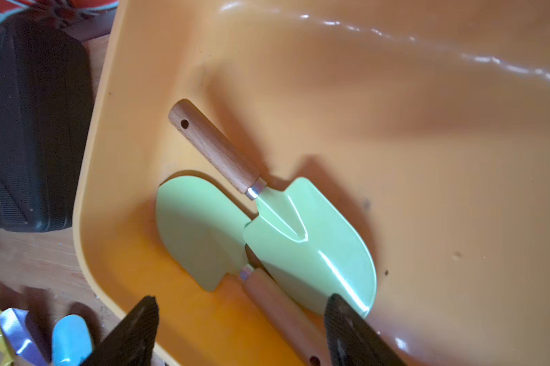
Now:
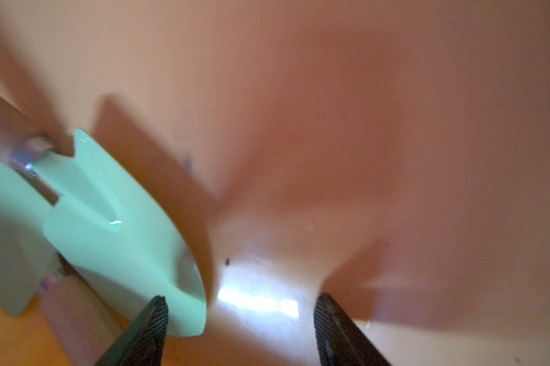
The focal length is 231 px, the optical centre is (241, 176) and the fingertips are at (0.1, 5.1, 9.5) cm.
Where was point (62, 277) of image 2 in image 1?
[256, 268]
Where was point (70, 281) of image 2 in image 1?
[260, 272]
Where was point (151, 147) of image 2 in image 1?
[339, 191]
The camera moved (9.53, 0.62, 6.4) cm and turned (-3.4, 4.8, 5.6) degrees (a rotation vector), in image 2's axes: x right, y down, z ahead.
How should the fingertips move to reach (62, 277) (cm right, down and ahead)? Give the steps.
Same point in image 1: (256, 268)
Lens distortion: small
With the camera's turn undone = (256, 268) rotated by (3.4, -4.8, -5.6) degrees = (245, 251)
Parallax in x = 245 − 62 = 183 px
Pixels from centre = 245 − 241 = 4 px
Depth = (focal length × move right − pixels from centre × move ahead) ÷ parallax = (231 × 9.53 − 4 × 6.4) ÷ 183 = (2201.43 − 25.6) ÷ 183 = 2175.83 ÷ 183 = 11.9 cm
Right of the camera ≈ -9.2 cm
Down from the camera ≈ 4.8 cm
From the fingertips = (right, down, depth) − fingertips = (-9.2, 4.8, 11.9) − (0.1, 5.1, 9.5) = (-9.3, -0.3, 2.4) cm
If I closed now, would that point be between the fingertips? no
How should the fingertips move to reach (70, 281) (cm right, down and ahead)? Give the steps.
Same point in image 1: (260, 272)
Lens distortion: small
With the camera's turn undone = (260, 272) rotated by (3.4, -4.8, -5.6) degrees = (249, 255)
Parallax in x = 249 − 70 = 179 px
Pixels from centre = 249 − 241 = 8 px
Depth = (focal length × move right − pixels from centre × move ahead) ÷ parallax = (231 × 9.53 − 8 × 6.4) ÷ 179 = (2201.43 − 51.2) ÷ 179 = 2150.23 ÷ 179 = 12.0 cm
Right of the camera ≈ -8.9 cm
Down from the camera ≈ 5.1 cm
From the fingertips = (right, down, depth) − fingertips = (-8.9, 5.1, 12.0) − (0.1, 5.1, 9.5) = (-9.0, 0.0, 2.5) cm
If I closed now, would that point be between the fingertips? no
